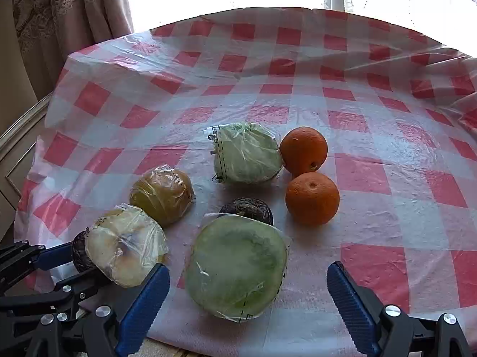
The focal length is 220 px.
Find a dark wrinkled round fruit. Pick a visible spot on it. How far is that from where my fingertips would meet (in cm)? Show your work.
Where the fingertips would meet: pixel (251, 268), depth: about 12.9 cm
Dark wrinkled round fruit: pixel (252, 208), depth: about 15.3 cm
Ahead = object depth - fingertip depth = 15.3 - 12.9 = 2.4 cm
Right of the fingertips: about 0.1 cm
Down from the fingertips: about -3.6 cm
Distance = sqrt(ahead^2 + right^2 + down^2) = sqrt(2.4^2 + 0.1^2 + (-3.6)^2) = 4.3 cm
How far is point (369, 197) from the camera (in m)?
0.18
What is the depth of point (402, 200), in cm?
17.4
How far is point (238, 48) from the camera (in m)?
0.43
